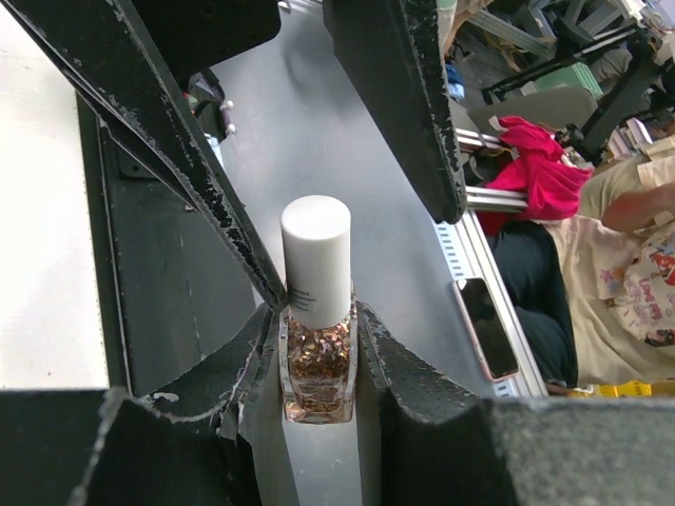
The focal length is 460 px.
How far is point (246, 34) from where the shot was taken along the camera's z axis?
142 millimetres

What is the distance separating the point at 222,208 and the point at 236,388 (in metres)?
0.04

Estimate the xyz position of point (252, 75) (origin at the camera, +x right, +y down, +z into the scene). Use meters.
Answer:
(-0.117, -0.244, 0.627)

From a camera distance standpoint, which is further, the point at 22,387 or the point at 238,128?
the point at 238,128

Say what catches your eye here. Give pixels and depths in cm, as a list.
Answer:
- seated person [653, 286]: 82.5 cm
- small polish bottle [320, 363]: 11.9 cm
- phone [486, 327]: 67.3 cm

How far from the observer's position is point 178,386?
0.265 feet

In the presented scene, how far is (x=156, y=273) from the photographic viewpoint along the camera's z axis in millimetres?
427

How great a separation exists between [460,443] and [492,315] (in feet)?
2.26

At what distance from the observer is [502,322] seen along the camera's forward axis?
70.1 centimetres

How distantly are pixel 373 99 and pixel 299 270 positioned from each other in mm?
51

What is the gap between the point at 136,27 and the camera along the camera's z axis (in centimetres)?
8.5

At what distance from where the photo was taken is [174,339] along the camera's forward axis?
41.0cm

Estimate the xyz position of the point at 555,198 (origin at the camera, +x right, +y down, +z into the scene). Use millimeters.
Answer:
(423, -105, 899)

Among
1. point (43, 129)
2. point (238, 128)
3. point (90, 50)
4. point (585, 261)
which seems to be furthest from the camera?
point (585, 261)

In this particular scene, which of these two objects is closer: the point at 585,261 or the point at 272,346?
the point at 272,346

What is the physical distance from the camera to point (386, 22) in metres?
0.10

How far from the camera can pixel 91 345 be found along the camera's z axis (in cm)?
37.0

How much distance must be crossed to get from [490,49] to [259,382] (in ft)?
13.63
